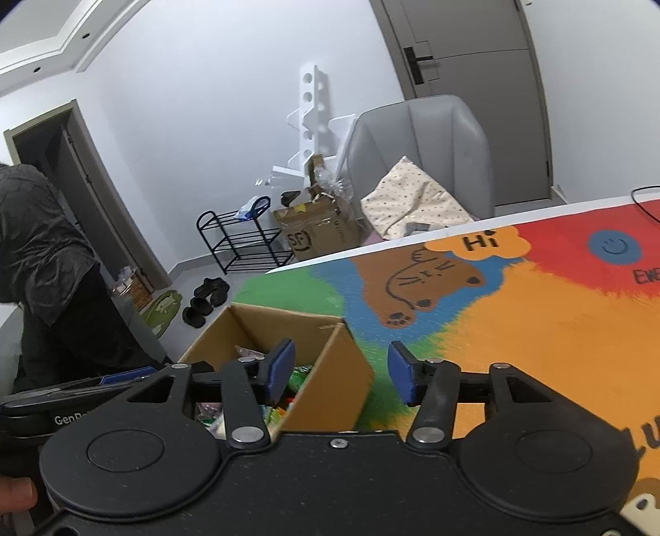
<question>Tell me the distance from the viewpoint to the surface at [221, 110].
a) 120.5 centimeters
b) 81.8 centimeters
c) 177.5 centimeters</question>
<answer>c</answer>
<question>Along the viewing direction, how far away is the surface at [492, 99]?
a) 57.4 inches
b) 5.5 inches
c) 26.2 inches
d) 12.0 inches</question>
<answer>a</answer>
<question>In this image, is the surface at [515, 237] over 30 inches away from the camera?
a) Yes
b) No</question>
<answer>b</answer>
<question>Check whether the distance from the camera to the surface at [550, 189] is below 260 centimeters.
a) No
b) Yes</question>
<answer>b</answer>
